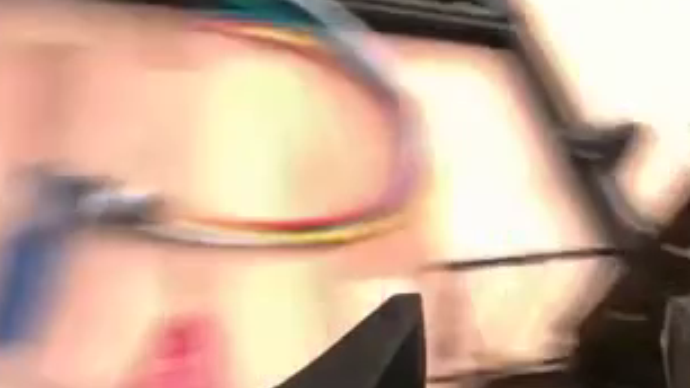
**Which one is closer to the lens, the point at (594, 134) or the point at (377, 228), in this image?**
That would be the point at (377, 228).

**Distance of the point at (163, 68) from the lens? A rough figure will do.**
Roughly 474 mm.

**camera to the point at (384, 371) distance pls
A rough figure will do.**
Maybe 78 mm.

